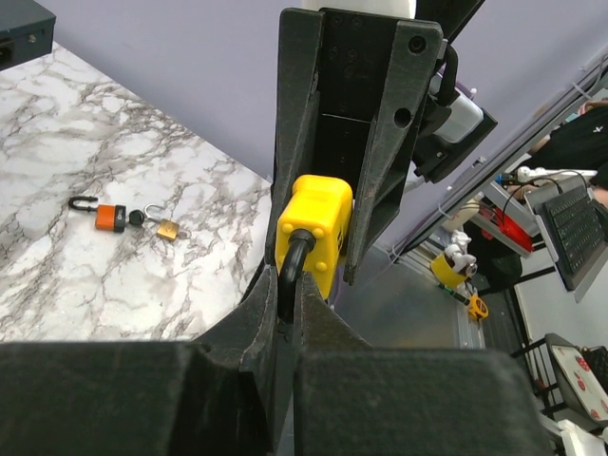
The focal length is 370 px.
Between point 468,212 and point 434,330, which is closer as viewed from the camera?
point 434,330

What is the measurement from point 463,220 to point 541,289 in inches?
77.87

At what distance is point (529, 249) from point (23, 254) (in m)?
1.513

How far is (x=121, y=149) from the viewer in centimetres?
71.6

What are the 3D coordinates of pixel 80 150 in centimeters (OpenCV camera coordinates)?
(-40.8, -14.8, 66.5)

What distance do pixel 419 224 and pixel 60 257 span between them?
0.722m

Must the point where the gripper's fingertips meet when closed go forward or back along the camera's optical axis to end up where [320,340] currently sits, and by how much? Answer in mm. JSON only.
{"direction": "back", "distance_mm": 69}

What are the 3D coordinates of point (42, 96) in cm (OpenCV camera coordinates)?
(-49.9, -25.7, 69.5)

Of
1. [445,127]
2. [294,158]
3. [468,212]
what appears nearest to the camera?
[294,158]

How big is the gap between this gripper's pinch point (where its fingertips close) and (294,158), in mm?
61

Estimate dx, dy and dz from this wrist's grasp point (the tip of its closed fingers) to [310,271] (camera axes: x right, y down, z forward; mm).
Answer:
(8, -2, 9)

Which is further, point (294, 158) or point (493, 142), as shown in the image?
point (493, 142)

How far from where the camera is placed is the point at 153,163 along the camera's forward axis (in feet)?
2.415

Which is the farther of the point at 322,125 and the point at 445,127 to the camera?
the point at 445,127

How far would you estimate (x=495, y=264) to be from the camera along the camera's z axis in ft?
5.502

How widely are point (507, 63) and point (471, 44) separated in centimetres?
7.4

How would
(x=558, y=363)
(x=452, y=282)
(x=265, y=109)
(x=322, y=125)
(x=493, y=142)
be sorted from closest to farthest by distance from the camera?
(x=322, y=125) < (x=493, y=142) < (x=265, y=109) < (x=452, y=282) < (x=558, y=363)

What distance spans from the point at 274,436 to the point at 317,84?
175 millimetres

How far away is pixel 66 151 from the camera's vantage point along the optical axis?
0.649 metres

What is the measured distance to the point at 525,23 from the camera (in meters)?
0.615

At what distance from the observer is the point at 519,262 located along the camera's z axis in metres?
1.721

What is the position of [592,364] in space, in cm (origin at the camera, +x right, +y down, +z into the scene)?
(147.1, 67.8, 189.4)

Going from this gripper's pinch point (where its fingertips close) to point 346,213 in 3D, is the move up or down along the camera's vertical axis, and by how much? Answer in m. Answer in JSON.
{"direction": "up", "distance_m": 0.027}

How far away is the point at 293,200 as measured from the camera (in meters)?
0.156

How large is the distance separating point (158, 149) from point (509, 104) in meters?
0.699

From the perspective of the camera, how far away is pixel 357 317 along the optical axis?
0.765 metres

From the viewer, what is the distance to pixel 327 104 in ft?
0.675
